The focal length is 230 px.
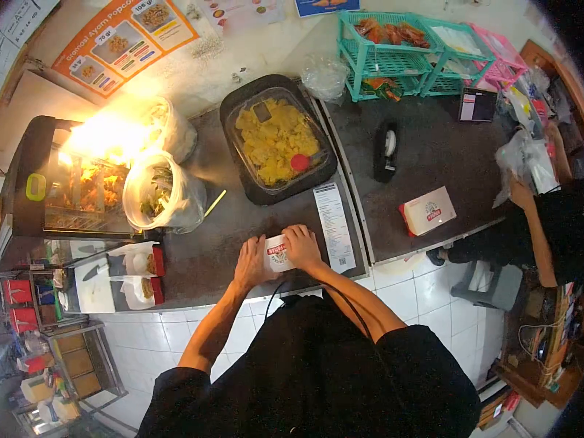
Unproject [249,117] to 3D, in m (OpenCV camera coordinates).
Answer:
(-0.148, -0.374, 0.754)

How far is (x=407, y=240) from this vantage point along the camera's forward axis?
2.213ft

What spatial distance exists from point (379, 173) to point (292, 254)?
0.406 m

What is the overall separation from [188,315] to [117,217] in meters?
1.193

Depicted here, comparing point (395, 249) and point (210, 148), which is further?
point (210, 148)

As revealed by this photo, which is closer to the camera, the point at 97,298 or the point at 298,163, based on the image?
the point at 298,163

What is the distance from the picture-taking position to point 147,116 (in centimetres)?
61.4

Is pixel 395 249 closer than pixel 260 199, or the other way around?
pixel 395 249

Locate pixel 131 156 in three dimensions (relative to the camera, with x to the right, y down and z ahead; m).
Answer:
(-0.576, -0.237, 0.636)

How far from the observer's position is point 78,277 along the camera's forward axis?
2.902 ft

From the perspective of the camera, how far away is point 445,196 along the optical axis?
0.614 metres

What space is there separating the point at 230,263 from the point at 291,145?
17.91 inches

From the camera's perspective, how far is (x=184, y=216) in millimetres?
711

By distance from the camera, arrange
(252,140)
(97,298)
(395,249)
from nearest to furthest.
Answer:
(395,249) < (252,140) < (97,298)

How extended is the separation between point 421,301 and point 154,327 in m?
2.252

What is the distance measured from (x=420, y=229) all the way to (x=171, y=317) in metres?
1.919

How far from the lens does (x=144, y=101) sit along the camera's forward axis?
594 millimetres

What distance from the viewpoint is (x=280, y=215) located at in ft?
2.485

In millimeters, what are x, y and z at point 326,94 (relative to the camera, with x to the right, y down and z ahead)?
(122, -417, 662)

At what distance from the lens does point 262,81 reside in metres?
0.747

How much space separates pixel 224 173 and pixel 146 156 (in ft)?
0.990

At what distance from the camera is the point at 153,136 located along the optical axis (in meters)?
0.635

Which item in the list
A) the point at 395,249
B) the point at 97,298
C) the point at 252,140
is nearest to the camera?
the point at 395,249
